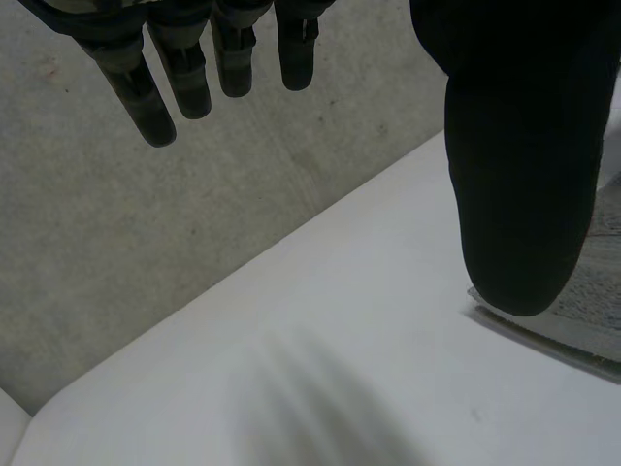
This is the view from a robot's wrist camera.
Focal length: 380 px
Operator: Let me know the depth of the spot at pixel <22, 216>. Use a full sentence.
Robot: Relative to the camera, the spot at pixel <22, 216> sits at a depth of 21.7 inches.
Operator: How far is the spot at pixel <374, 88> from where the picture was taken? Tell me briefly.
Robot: The depth of the spot at pixel <374, 88> is 29.7 inches.
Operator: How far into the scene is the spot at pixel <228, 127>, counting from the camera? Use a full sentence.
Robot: The scene depth at the spot at pixel <228, 127> is 25.6 inches.
